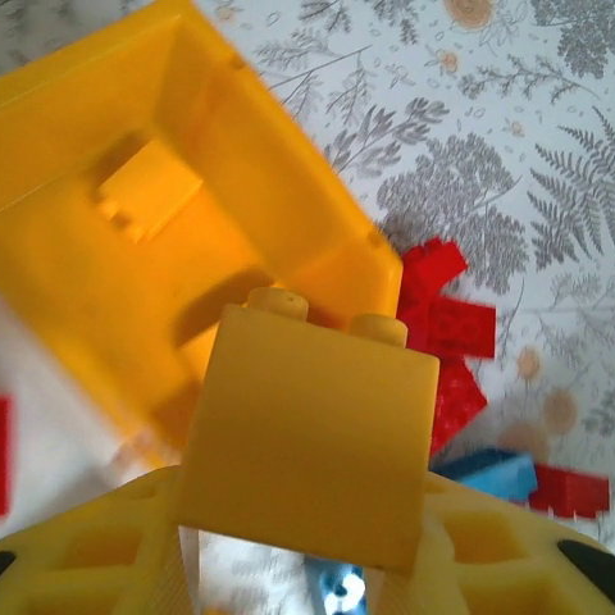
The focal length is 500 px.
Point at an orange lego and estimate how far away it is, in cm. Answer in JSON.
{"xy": [126, 182], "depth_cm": 23.0}
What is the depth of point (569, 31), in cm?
37.5
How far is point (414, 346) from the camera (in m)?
0.274
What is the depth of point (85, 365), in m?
0.158
